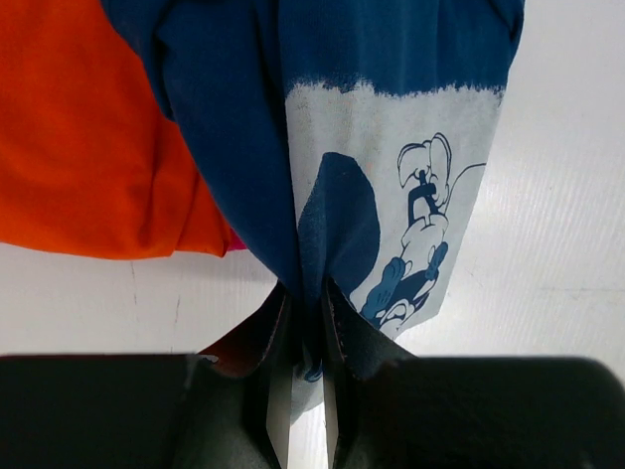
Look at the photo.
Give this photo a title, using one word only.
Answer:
Laundry
Is the navy shirt seen at [231, 144] farther from the camera than point [131, 85]? Reply YES or NO.
Answer:
NO
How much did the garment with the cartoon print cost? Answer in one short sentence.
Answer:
The photo can't show what it cost.
distance camera the orange shirt seen at [72, 124]
Answer:
~19.7 cm
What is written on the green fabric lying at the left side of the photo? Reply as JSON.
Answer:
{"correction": "The fabric at the left is orange, not green, and no writing is visible on it."}
Give an estimate of the distance between the navy shirt seen at [231, 144] and the orange shirt seen at [72, 124].
Answer:
~12.2 cm
